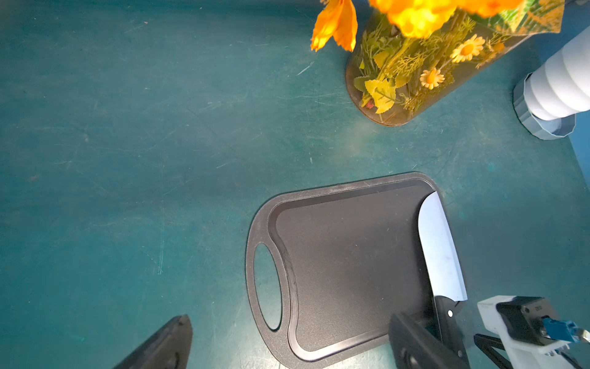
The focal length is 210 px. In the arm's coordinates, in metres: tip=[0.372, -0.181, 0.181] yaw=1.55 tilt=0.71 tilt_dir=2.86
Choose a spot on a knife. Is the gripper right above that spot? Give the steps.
Knife: at (443, 267)
Going straight down, the gripper lands at: (263, 266)
Gap right in the image ≈ 0.262 m
Gap up in the image ≈ -0.009 m
Image right, in the arm's axes = (cos(yaw), sin(yaw)) = (cos(1.55), sin(1.55)) = (0.021, 1.000)
Image up, in the arm's axes = (-sin(yaw), cos(yaw)) = (-1.000, 0.021)
Move = gap right * image right + gap up * image up = 0.262 * (0.021, 1.000) + (-0.009) * (-1.000, 0.021) = (0.015, 0.262) m
Target = tip + move = (0.372, -0.181) + (0.015, 0.262) = (0.387, 0.081) m
Length of the move = sqrt(0.015^2 + 0.262^2) = 0.262 m
Lined up (within 0.02 m)? 0.262 >= 0.02, so no
